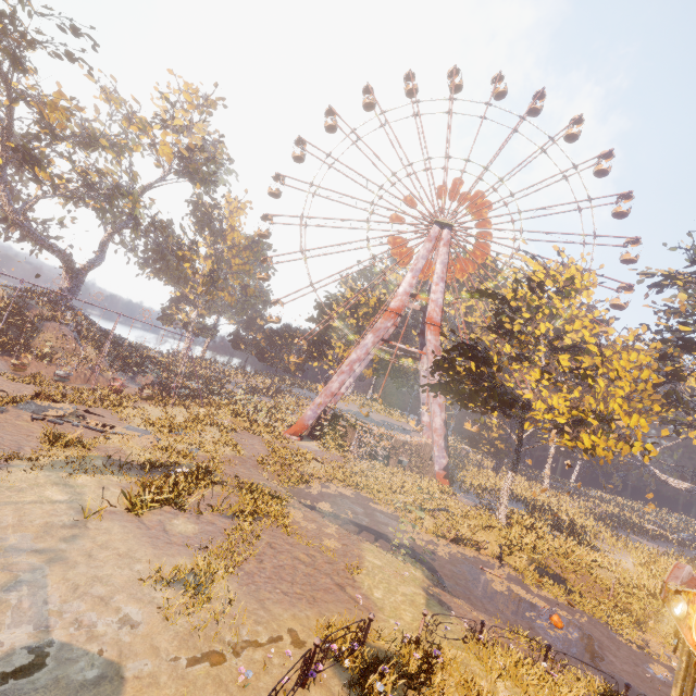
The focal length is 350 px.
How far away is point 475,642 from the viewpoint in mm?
10070

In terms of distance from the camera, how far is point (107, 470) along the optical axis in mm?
13344

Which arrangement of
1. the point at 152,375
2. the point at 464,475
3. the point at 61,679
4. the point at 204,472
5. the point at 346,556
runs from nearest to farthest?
the point at 61,679 → the point at 346,556 → the point at 204,472 → the point at 152,375 → the point at 464,475

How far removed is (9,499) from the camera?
32.3ft

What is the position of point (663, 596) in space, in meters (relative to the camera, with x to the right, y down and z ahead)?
(4.23, 3.33, 4.66)

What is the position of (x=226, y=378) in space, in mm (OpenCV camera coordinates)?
(-19142, 4893, 54938)

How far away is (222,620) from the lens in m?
7.70

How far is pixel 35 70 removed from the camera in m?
25.2

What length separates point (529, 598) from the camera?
650 inches

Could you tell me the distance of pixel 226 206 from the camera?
6512 centimetres

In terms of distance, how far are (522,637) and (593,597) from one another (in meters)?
10.0

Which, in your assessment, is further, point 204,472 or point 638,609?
point 638,609

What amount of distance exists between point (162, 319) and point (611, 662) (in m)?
70.9

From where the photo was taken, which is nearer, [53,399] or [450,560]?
[450,560]

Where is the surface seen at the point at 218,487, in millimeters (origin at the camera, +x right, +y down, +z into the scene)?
(-5820, 6259, 15586)

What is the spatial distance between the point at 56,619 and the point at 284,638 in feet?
15.4

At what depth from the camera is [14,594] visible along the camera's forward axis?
277 inches

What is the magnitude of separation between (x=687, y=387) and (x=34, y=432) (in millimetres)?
78868

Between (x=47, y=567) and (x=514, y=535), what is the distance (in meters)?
23.3

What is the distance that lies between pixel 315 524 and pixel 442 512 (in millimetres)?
12299

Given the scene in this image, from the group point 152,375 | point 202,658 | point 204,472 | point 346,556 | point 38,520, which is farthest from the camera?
point 152,375

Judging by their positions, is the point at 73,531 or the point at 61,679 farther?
the point at 73,531

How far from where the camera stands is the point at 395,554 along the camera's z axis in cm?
1605
